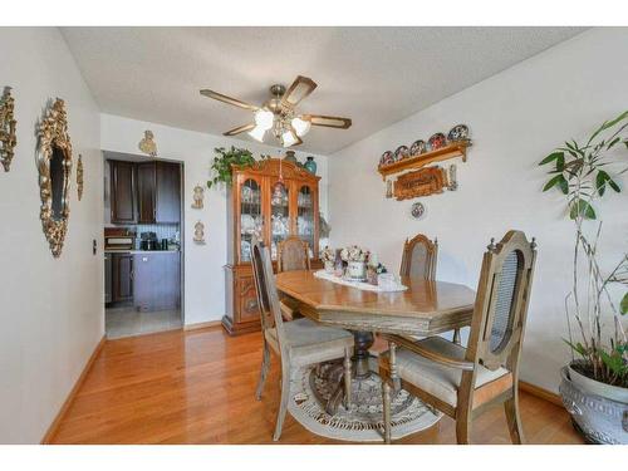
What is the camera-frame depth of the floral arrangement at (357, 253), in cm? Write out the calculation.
Edge pixels: (340, 253), (369, 253)
True size across the view ≈ 21.8 cm
Size in the image = 369 - 340 = 29 px
Focal length ≈ 270 px
Depth = focal length * true size / size in the image = 270 * 21.8 / 29 = 203.0 cm
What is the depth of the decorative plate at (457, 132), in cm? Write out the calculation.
Edge pixels: (447, 133), (469, 133)
True size across the view ≈ 18.6 cm
Size in the image = 469 - 447 = 22 px
Depth = focal length * true size / size in the image = 270 * 18.6 / 22 = 228.3 cm
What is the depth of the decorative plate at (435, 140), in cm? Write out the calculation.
Edge pixels: (427, 142), (446, 142)
True size across the view ≈ 17.7 cm
Size in the image = 446 - 427 = 19 px
Depth = focal length * true size / size in the image = 270 * 17.7 / 19 = 251.5 cm
